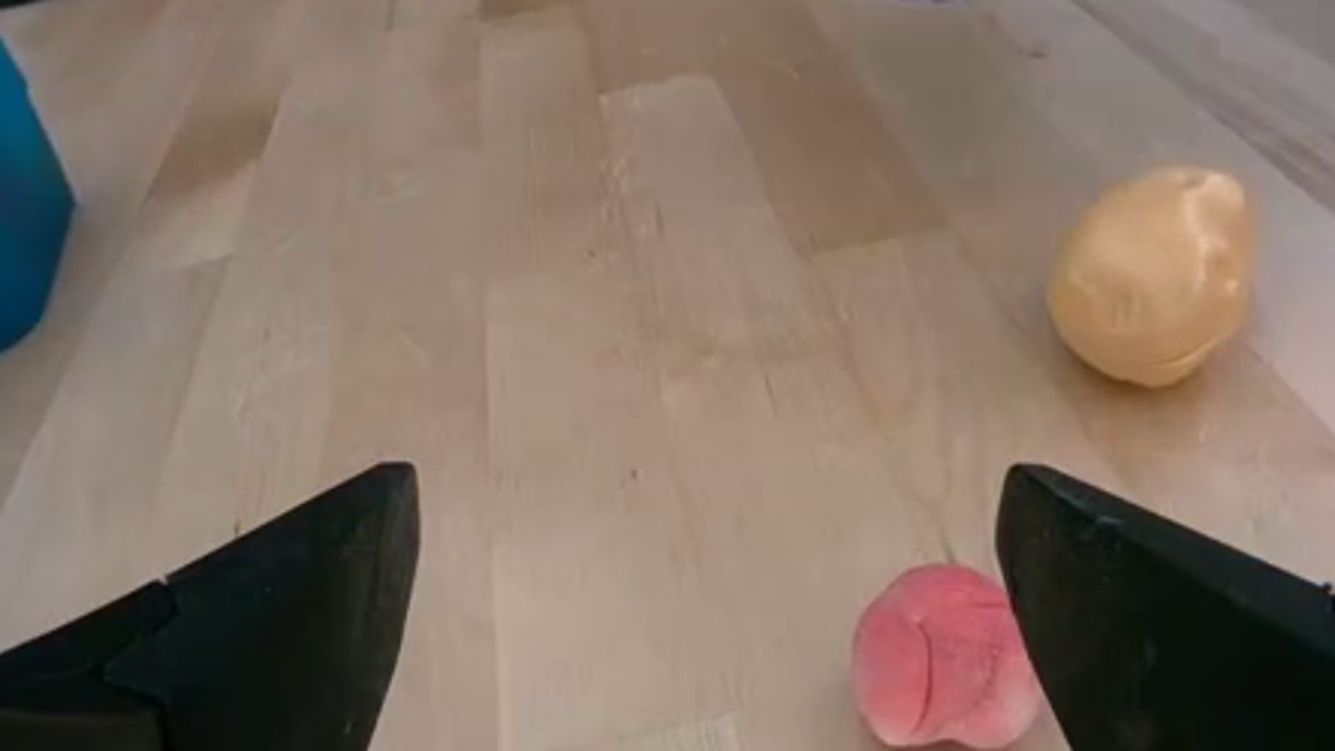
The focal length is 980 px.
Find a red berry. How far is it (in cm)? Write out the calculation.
Position in the image: (950, 662)
Endpoints: (946, 565), (946, 743)
Span in the image = 743 - 565 = 178 px
Actual span ≈ 3.0 cm
Depth = focal length * actual span / span in the image = 980 * 3.0 / 178 = 16.5 cm
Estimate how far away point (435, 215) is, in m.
0.34
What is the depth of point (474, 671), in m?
0.21
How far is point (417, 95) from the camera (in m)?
0.42
